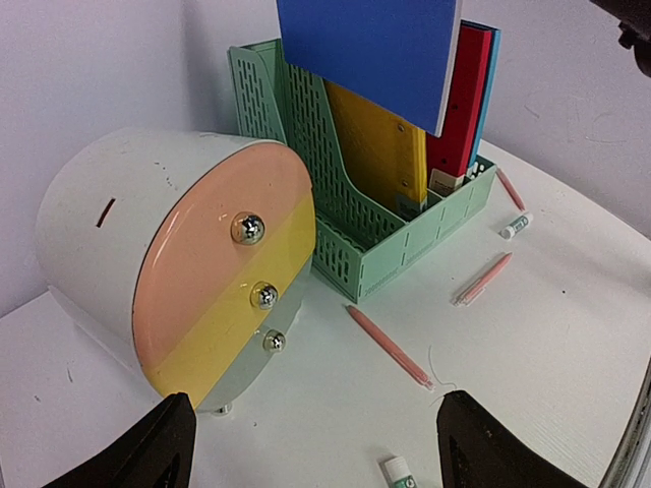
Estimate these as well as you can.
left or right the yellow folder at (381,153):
right
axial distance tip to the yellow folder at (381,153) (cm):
35.7
